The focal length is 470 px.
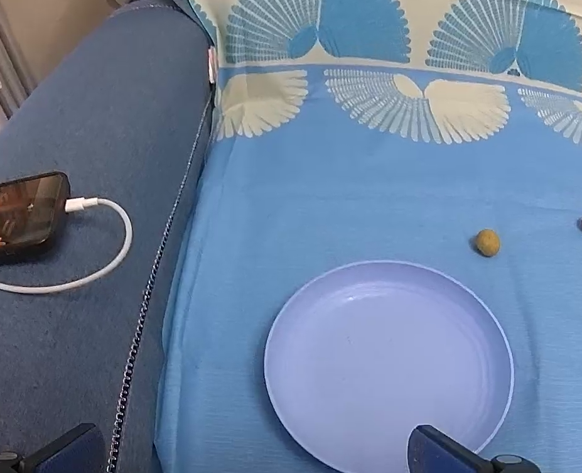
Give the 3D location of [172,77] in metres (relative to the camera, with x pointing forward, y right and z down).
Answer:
(0.521, -0.136, -0.192)

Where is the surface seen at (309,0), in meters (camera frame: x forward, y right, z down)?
(0.608, 0.030, -0.339)

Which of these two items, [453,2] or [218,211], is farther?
[453,2]

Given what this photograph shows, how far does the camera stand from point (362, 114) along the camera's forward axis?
628mm

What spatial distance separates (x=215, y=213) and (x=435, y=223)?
23.5 centimetres

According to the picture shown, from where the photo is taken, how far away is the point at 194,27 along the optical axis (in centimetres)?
61.3

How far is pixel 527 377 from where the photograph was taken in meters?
0.35

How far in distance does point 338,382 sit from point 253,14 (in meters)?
0.51

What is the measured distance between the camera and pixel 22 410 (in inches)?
8.76

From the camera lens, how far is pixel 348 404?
34.1 centimetres

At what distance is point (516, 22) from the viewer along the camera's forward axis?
597 millimetres

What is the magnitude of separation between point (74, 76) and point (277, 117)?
282 mm

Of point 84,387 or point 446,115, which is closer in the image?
point 84,387

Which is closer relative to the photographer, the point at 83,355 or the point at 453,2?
the point at 83,355

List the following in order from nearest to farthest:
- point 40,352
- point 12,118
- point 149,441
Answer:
point 40,352, point 149,441, point 12,118

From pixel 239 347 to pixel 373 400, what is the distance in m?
0.12

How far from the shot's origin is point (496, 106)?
2.062 ft

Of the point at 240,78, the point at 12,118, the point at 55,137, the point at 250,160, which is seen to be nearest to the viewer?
the point at 55,137

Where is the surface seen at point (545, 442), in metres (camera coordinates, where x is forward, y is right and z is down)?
(0.304, 0.206, 0.153)

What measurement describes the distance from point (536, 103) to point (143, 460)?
0.70 m

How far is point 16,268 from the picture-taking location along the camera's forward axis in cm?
26.8

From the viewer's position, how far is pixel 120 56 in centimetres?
50.4

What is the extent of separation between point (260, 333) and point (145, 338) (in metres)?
0.10
